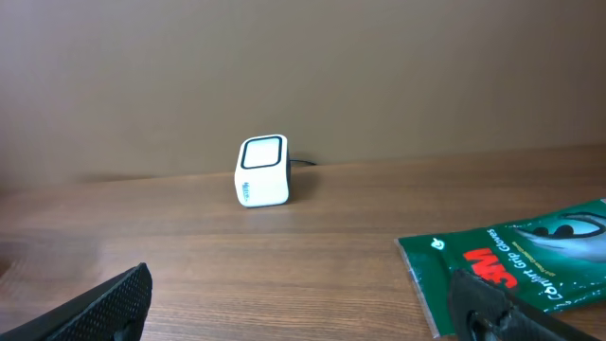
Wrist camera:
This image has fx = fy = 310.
1. Euclidean distance, fingertips → the green packet located at x=540, y=255?
It's 32.5cm.
